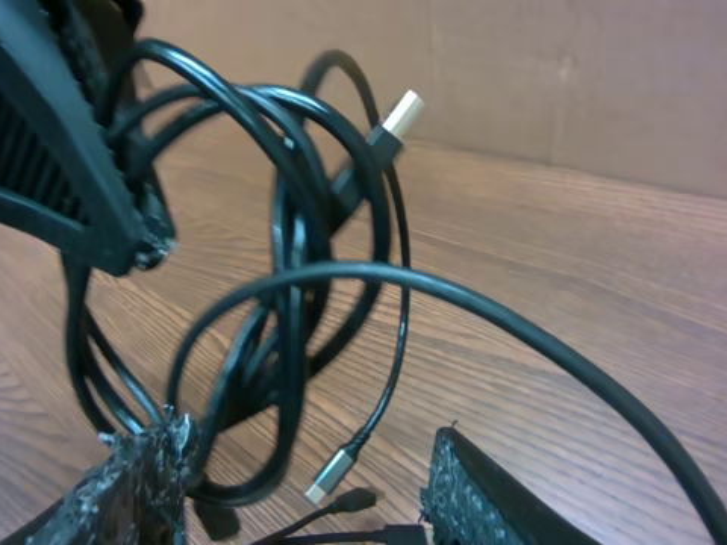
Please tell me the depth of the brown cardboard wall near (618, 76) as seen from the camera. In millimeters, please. Around 491 millimeters.
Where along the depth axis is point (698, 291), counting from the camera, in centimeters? Around 44.2 centimeters.
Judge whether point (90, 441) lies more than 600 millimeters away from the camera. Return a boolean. False
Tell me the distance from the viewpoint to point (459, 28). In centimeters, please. Around 54.5 centimeters.
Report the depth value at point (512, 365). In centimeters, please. Around 42.0 centimeters.
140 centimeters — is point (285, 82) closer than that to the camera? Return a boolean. True
